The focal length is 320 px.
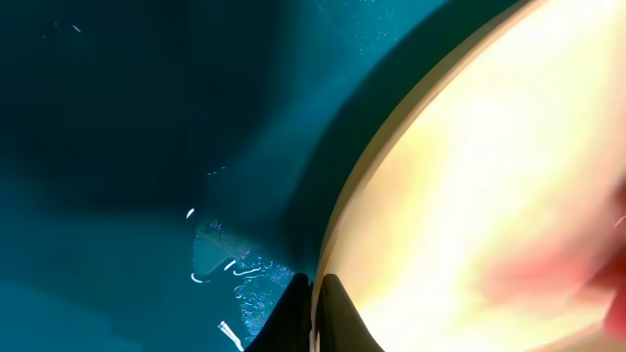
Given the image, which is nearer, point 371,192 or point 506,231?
point 371,192

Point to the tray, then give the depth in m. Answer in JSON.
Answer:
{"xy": [450, 186], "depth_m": 0.097}

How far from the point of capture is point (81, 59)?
0.066 m

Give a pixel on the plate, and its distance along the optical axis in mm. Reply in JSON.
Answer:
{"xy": [469, 176], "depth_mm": 98}

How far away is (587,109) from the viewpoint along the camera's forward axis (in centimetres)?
9.7

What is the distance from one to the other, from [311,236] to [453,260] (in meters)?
0.053

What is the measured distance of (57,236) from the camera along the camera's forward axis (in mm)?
83

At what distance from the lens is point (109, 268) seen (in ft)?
0.298

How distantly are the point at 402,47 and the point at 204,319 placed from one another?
0.105 m

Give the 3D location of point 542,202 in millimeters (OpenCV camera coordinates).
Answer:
(79, 9, 109)

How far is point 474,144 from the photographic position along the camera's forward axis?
0.093 meters

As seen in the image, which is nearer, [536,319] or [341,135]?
[341,135]

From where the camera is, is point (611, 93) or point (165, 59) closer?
point (165, 59)

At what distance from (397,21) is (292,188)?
1.96 inches

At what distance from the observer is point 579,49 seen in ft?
0.285

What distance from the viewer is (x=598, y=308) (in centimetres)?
13.8

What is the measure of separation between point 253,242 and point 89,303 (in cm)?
5.4

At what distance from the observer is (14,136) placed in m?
0.070

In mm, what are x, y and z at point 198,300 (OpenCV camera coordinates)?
(-38, 41, 104)
